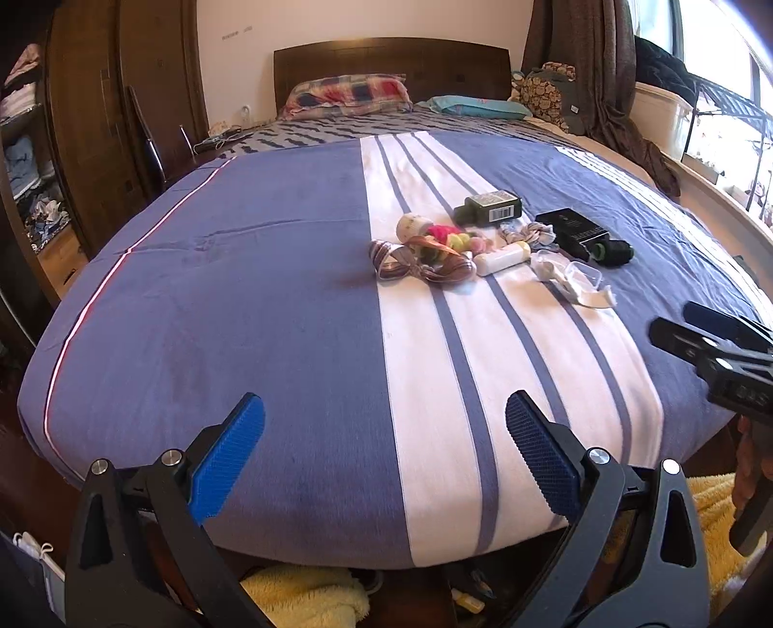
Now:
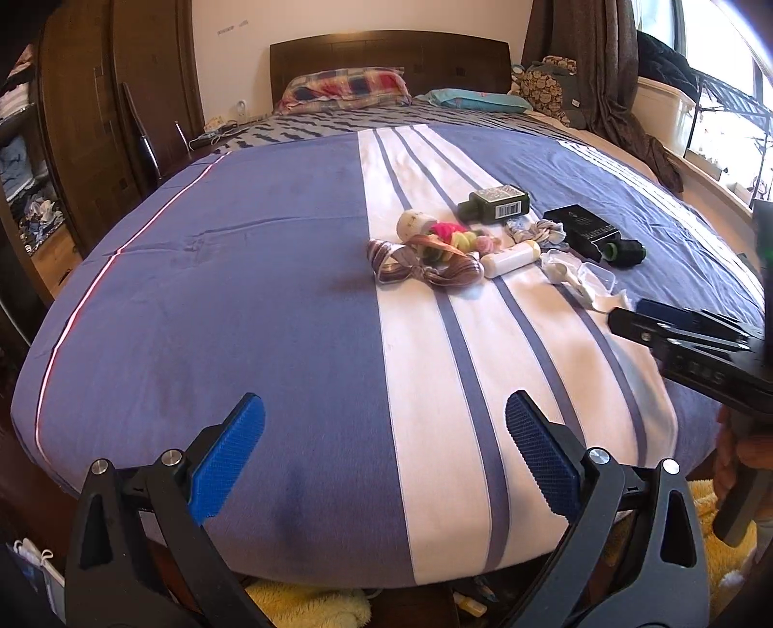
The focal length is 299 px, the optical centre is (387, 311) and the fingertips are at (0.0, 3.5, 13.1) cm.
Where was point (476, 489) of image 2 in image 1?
[468, 468]
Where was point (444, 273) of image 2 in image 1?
[440, 271]
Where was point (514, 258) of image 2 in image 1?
[505, 257]
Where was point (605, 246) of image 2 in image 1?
[593, 246]
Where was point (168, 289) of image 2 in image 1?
[179, 285]
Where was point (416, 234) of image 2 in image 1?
[414, 235]
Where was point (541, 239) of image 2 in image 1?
[531, 240]
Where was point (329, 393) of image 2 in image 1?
[333, 380]
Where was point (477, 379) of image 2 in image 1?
[469, 369]
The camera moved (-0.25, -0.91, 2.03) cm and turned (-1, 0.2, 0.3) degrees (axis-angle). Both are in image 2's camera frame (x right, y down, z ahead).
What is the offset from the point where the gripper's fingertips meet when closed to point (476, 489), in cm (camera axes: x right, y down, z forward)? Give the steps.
Match in image 1: (468, 468)
Lens distortion: too large to triangulate
Depth by eye ≈ 12.5 cm
Right of the camera ≈ 4.4 cm
Down from the camera ≈ 8.9 cm
Offset = (right, down, depth) − fingertips = (4.4, 8.9, 12.5) − (0.0, 3.5, 13.1) = (4.4, 5.4, -0.6) cm
Would the fingertips close on that exact spot? no
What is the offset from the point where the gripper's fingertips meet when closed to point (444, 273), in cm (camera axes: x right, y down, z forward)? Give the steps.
Match in image 1: (440, 271)
Lens distortion: small
Corrected for the turn = (440, 271) rotated by (1, -0.2, -0.3) degrees = (439, 265)
Shift in y = 265 − 273 = -8 px, too small to triangulate
Depth by eye ≈ 21.9 cm
Right of the camera = (x − centre x) × depth ÷ focal length = (444 − 387) × 21.9 ÷ 299 = 4.2 cm
Down from the camera = (y − centre y) × depth ÷ focal length = (273 − 311) × 21.9 ÷ 299 = -2.8 cm
Offset = (right, down, depth) − fingertips = (4.2, -2.8, 21.9) − (0.0, 3.5, 13.1) = (4.2, -6.3, 8.8) cm
Would the fingertips close on that exact spot? no
